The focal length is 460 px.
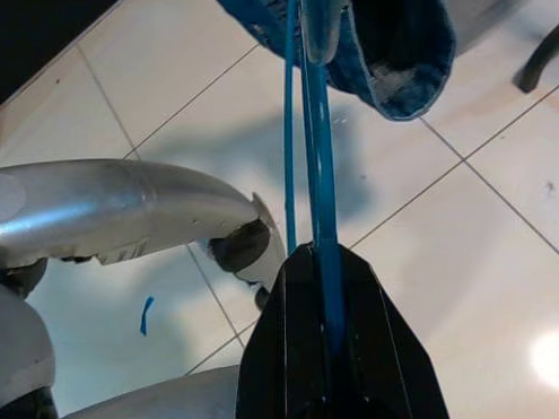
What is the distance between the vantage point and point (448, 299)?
769mm

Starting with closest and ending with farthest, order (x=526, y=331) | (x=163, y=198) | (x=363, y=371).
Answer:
(x=363, y=371) < (x=163, y=198) < (x=526, y=331)

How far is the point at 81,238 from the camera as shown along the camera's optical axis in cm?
37.3

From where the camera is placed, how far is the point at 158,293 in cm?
106.2

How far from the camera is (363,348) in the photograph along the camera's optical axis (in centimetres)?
7.2

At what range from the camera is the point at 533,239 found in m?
0.749

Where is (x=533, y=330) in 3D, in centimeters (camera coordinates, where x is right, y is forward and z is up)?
(39.6, 70.9, -18.8)

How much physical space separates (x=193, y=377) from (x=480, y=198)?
2.197 feet

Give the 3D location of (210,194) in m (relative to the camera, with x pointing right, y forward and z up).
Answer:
(-0.072, 0.483, 0.016)

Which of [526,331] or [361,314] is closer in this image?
[361,314]

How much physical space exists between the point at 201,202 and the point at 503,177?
0.578 meters

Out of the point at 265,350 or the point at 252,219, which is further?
the point at 252,219

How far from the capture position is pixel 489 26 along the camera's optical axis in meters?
0.890

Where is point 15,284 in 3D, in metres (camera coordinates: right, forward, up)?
(-0.199, 0.348, -0.056)

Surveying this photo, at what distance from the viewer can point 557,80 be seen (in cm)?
80.3

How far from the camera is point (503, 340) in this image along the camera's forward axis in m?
0.720

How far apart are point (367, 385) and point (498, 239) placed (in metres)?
0.789

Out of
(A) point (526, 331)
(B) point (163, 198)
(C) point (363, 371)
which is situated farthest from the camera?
(A) point (526, 331)

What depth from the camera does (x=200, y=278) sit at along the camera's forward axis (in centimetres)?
103.3

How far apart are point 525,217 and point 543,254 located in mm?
68

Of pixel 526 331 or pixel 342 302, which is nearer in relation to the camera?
pixel 342 302

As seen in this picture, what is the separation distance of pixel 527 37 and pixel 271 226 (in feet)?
2.112

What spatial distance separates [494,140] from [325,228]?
0.839m
